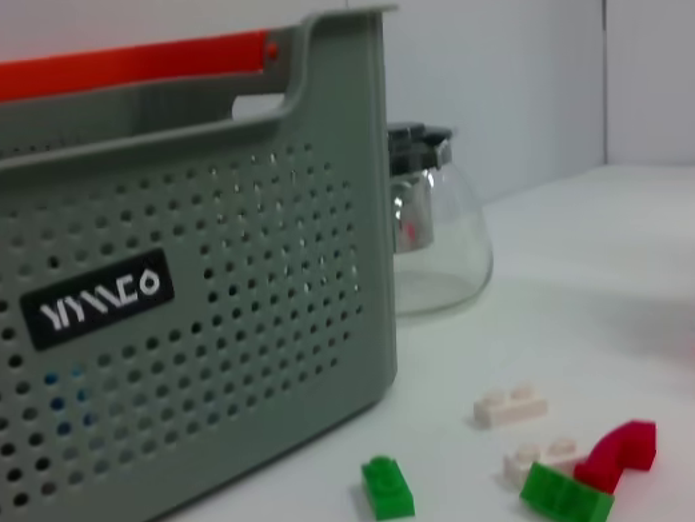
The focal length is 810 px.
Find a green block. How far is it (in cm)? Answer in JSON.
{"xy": [555, 494], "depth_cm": 31.4}
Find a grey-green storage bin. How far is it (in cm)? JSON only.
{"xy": [126, 314], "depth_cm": 31.0}
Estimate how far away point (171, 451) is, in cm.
33.6
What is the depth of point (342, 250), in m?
0.38
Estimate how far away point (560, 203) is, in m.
0.82
